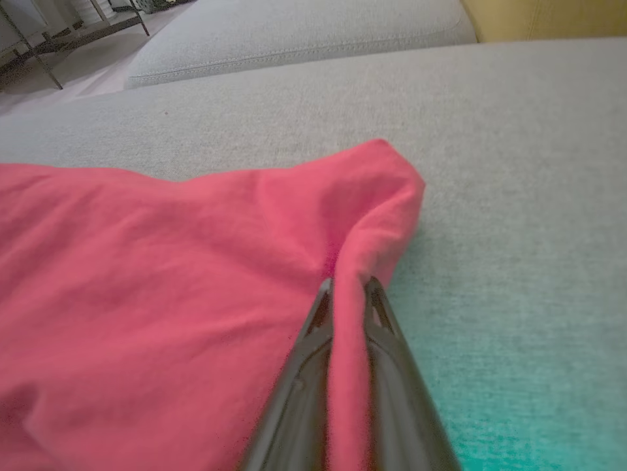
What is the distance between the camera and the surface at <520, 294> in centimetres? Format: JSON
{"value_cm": 10.1}
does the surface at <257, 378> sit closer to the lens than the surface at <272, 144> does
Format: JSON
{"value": true}
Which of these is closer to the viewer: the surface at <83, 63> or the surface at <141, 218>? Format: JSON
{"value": "surface at <141, 218>"}
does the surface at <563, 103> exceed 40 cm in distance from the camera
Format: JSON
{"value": false}
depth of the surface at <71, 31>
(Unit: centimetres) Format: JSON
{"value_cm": 254.4}
